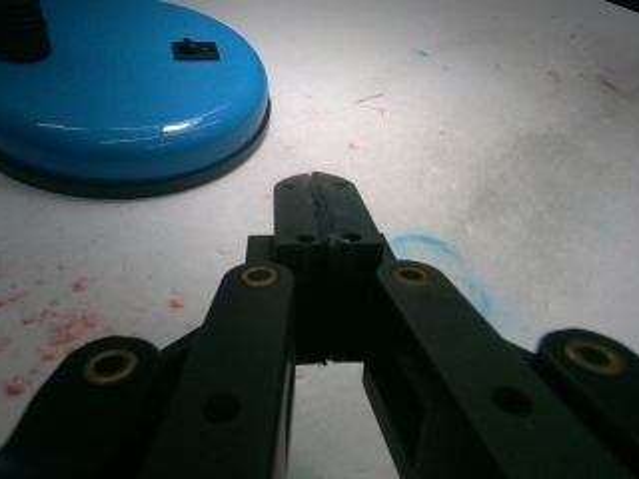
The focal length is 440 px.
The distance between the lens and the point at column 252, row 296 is 2.8 inches.
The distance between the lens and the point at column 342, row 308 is 3.6 inches.
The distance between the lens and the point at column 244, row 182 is 7.6 inches.
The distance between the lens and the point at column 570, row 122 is 11.5 inches.
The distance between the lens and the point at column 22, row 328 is 5.1 inches.
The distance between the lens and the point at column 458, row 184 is 8.8 inches.
